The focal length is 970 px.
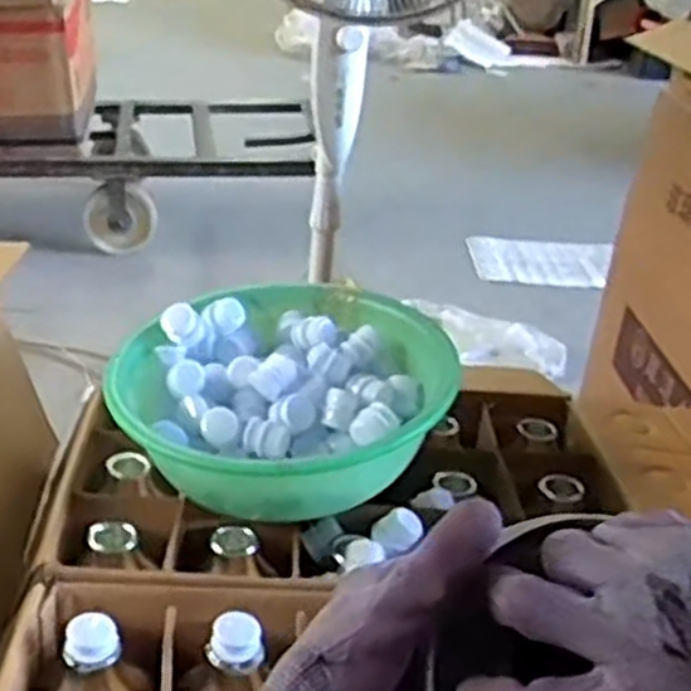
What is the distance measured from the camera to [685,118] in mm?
1230

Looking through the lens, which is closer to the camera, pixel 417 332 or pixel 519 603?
pixel 519 603

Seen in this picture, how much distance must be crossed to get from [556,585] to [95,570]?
540mm

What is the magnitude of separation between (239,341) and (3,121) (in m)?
1.164

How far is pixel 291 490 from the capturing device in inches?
33.55

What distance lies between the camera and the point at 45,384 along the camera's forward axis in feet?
5.263

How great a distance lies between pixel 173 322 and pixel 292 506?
0.237m

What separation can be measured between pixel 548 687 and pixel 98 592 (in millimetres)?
528

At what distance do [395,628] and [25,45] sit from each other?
5.776 feet

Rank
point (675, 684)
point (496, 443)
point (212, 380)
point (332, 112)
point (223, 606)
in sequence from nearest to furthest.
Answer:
point (675, 684) → point (223, 606) → point (212, 380) → point (496, 443) → point (332, 112)

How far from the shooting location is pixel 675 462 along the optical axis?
96.6 cm

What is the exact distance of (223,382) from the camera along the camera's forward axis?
0.968 m

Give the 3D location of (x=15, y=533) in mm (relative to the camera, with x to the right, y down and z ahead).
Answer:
(-357, 203, 1022)

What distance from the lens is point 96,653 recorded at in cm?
72.0

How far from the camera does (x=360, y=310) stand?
1.039 m

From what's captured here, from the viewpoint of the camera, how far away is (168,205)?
7.086ft

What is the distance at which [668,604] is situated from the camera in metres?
0.325

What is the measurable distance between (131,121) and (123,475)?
1592 millimetres

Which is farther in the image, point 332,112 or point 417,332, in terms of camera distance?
point 332,112

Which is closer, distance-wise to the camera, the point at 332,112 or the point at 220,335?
the point at 220,335

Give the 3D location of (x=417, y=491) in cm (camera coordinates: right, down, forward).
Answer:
(7.1, 14.7, 97.5)

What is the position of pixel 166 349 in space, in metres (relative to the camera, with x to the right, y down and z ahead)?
(-0.181, 0.004, 0.971)

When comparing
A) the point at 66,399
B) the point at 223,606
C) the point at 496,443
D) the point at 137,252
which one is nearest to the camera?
the point at 223,606
